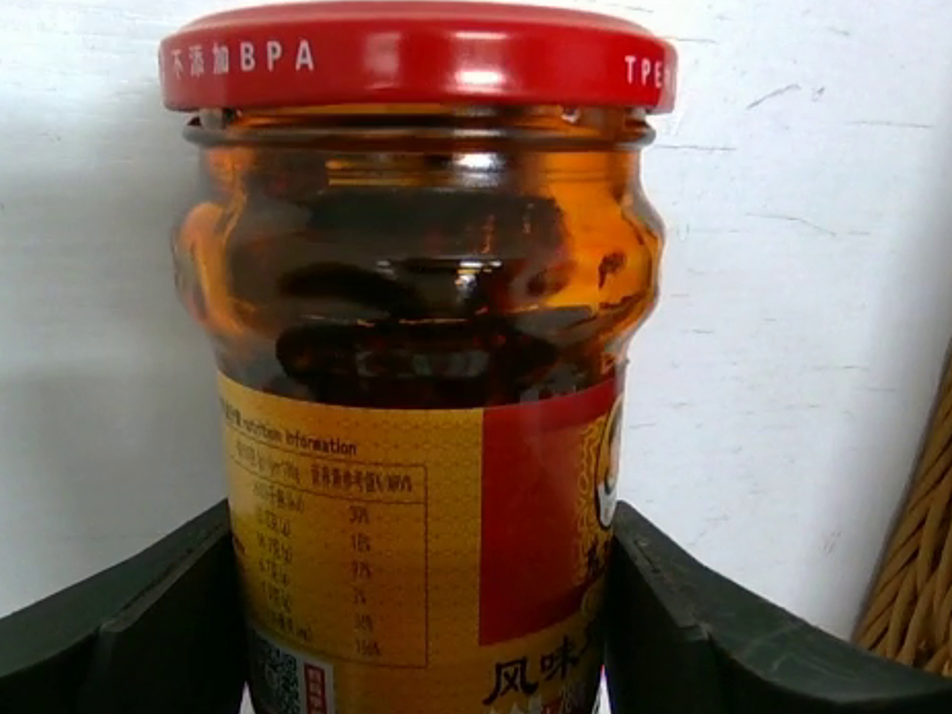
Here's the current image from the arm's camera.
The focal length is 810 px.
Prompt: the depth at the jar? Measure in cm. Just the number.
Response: 8.2

